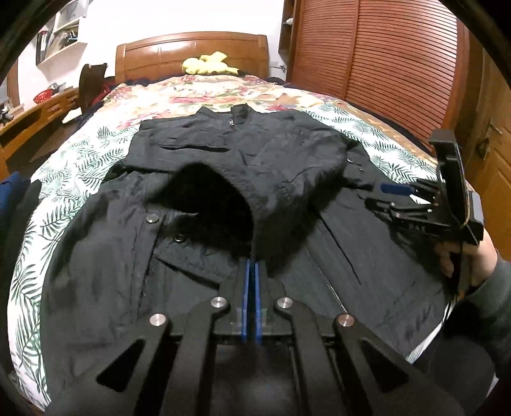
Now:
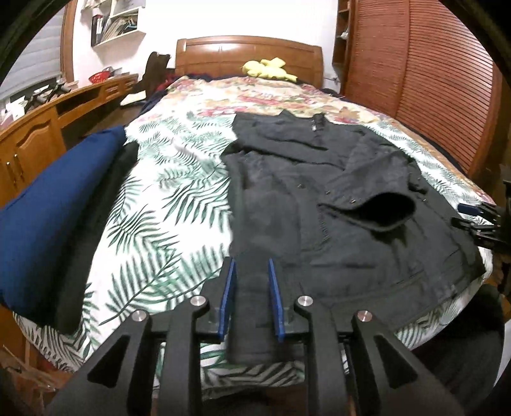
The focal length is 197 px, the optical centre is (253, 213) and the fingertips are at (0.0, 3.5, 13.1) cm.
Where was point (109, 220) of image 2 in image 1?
[13, 272]
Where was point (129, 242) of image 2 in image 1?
[18, 298]
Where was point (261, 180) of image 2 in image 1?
[122, 213]
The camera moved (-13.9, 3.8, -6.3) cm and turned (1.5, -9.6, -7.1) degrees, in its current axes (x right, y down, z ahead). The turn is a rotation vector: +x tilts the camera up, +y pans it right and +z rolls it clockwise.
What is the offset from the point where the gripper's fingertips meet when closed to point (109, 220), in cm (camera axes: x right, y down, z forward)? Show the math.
In image 1: (13, 272)
Lens distortion: too large to triangulate
Depth by eye ≈ 21.1 cm
Right of the camera ≈ -19.3 cm
Down from the camera ≈ 0.9 cm
From the fingertips = (right, down, depth) - fingertips = (-19.3, 0.9, 21.1) - (0.0, 3.5, 13.1) = (-19.3, -2.6, 8.0) cm
Between the fingers? no
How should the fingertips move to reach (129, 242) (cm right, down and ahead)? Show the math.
In image 1: (18, 298)
Lens distortion: too large to triangulate
Depth by eye ≈ 19.0 cm
Right of the camera ≈ -14.1 cm
Down from the camera ≈ 3.3 cm
From the fingertips = (right, down, depth) - fingertips = (-14.1, 3.3, 19.0) - (0.0, 3.5, 13.1) = (-14.1, -0.2, 5.9) cm
Between the fingers? no
